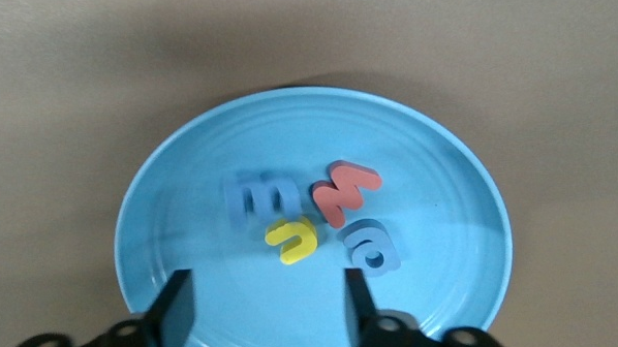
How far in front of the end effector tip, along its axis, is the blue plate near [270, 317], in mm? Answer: 64 millimetres.
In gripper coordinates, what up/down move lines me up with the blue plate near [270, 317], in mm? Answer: Down 53 millimetres.
